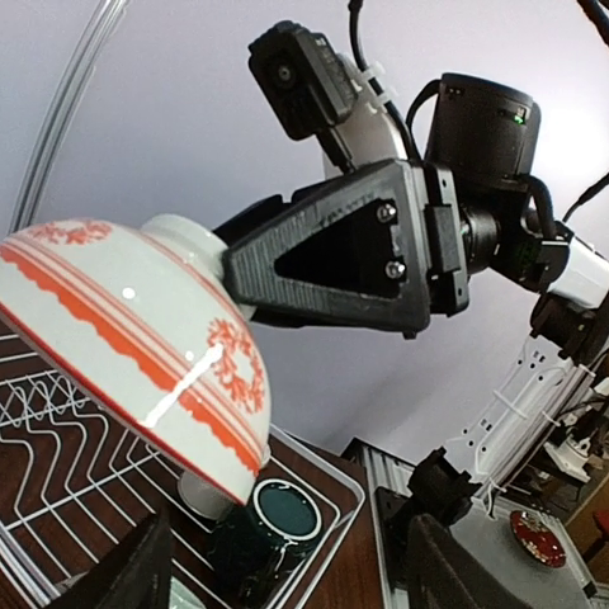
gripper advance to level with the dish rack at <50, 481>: 20 cm
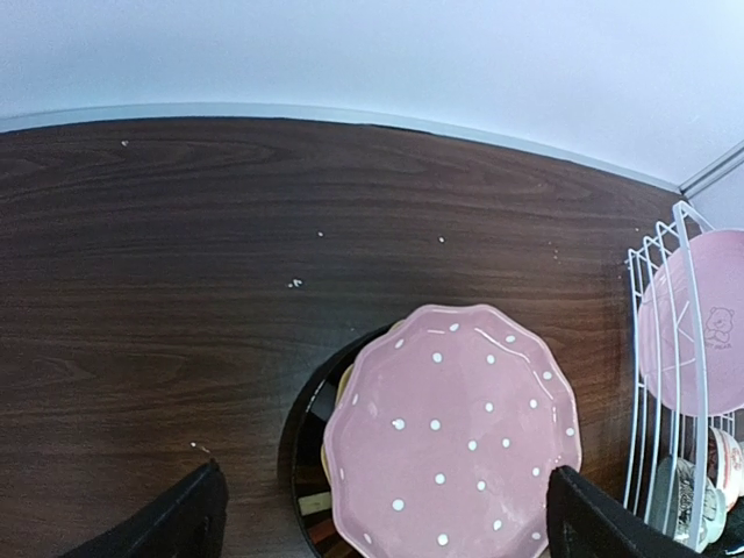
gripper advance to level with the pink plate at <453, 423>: 12 cm
